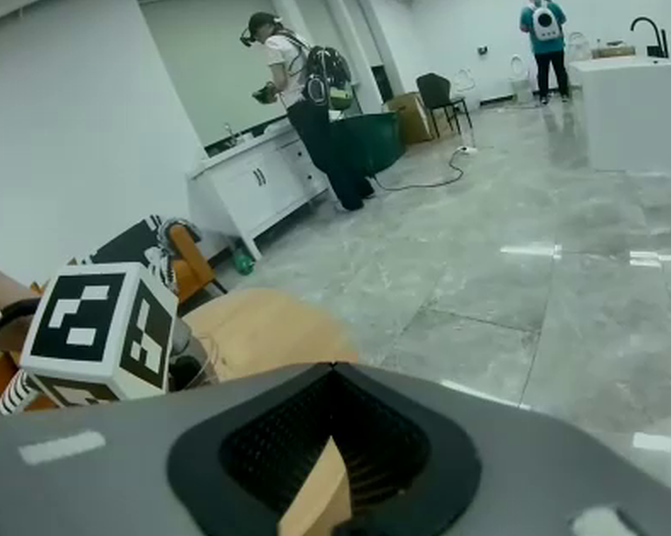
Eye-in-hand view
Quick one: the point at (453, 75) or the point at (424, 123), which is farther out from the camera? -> I think the point at (453, 75).
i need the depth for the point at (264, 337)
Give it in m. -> Looks like 0.4 m.
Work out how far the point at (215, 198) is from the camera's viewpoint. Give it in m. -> Close to 1.7 m.
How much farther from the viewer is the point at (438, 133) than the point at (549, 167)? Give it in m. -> About 1.7 m.
